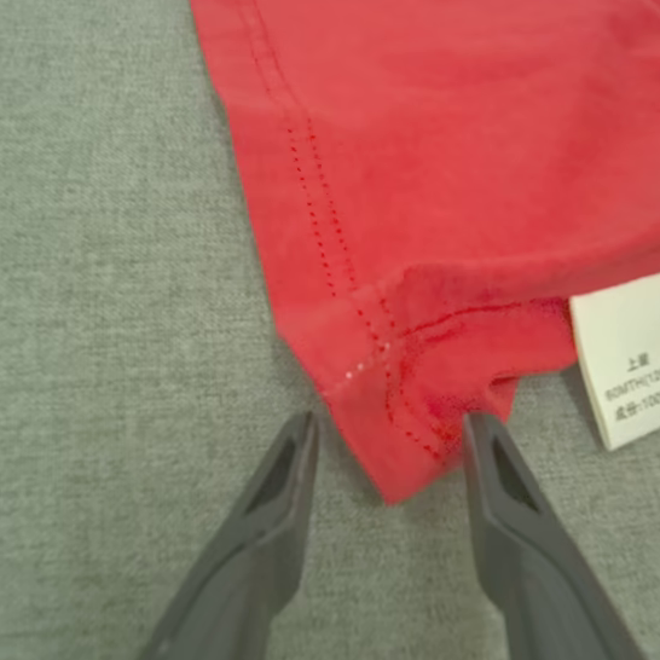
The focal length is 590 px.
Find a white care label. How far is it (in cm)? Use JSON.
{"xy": [629, 317], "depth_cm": 12.1}
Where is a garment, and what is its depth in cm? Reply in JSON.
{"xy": [543, 123], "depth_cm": 14.9}
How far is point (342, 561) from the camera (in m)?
0.099
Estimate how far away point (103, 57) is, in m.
0.143
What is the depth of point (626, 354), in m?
0.118
